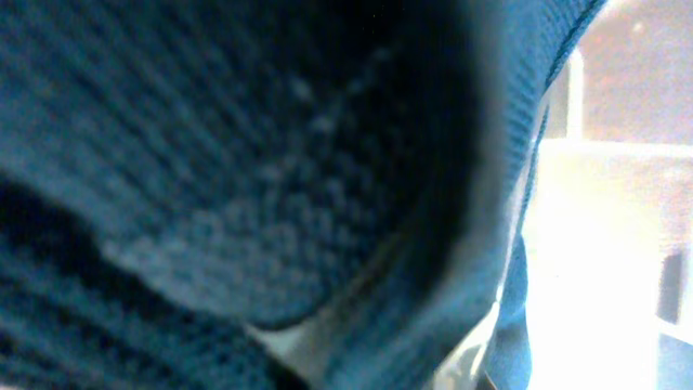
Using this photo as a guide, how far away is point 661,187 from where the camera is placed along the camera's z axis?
0.26 m

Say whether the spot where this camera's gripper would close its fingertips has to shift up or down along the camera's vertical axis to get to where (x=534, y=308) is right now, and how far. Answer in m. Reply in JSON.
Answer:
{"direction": "down", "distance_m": 0.052}

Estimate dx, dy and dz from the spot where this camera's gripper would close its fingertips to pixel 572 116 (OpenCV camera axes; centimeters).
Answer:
(16.5, -9.0, 15.6)

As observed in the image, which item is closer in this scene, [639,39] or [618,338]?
[639,39]

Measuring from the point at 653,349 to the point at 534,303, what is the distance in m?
0.10

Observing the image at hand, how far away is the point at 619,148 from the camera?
254 millimetres

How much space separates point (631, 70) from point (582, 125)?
5.1cm

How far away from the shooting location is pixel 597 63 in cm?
24.7

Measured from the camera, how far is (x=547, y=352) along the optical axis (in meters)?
0.27

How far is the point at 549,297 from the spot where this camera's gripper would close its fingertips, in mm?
234

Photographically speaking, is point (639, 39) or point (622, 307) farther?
point (622, 307)

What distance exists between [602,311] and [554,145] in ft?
0.44

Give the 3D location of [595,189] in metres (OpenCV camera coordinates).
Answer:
(0.186, -0.003, 0.257)

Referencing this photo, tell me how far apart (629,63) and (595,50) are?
0.03 metres

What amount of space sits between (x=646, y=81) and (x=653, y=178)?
0.230 ft

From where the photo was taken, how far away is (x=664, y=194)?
258 mm

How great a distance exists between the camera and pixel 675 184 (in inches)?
10.14

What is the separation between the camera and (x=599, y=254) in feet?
0.86

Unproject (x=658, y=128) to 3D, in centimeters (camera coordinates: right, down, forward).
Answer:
(22.9, -4.8, 25.3)

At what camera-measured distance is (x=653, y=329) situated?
27.0 centimetres

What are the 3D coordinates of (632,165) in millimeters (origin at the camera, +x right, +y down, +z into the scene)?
(213, -21, 255)

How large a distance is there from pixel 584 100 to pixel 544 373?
20.8cm

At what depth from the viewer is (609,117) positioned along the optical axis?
0.25 metres
